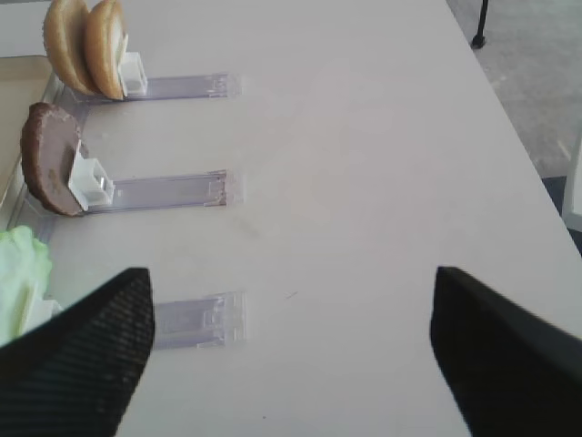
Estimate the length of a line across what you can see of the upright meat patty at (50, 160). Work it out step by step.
Real size ≈ 7.7 cm
Opposite edges: (48, 102), (52, 211)
Size in the image = √((52 − 48)² + (211 − 102)²) = 109 px
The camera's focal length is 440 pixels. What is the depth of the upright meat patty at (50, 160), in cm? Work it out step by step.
Distance = focal length × real size / size in the image = 440 × 7.7 / 109 = 31.1 cm
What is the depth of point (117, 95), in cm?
41.3
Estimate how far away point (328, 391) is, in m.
0.279
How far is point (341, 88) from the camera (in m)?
0.459
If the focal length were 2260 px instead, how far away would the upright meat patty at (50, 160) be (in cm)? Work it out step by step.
Distance = focal length × real size / size in the image = 2260 × 7.7 / 109 = 159.7 cm
